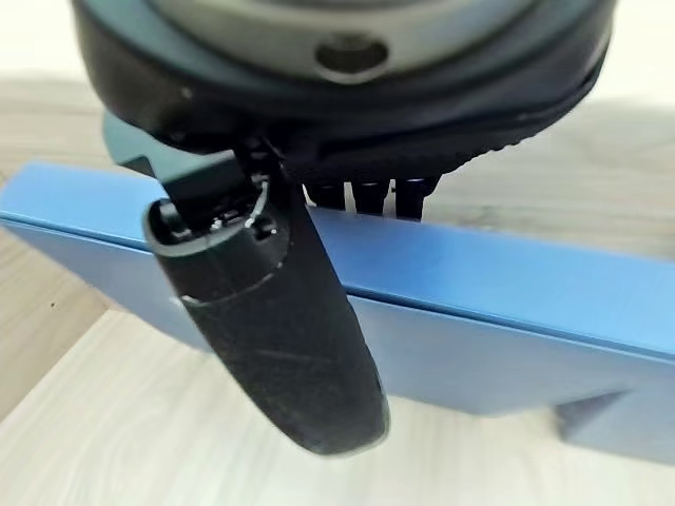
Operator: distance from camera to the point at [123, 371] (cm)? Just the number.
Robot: 34.1
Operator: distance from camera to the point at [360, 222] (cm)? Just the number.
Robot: 11.2
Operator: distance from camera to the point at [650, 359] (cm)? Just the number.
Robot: 9.5
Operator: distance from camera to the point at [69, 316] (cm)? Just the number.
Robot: 35.4
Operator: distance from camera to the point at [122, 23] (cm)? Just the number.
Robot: 3.9
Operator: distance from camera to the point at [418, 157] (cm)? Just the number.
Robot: 6.2
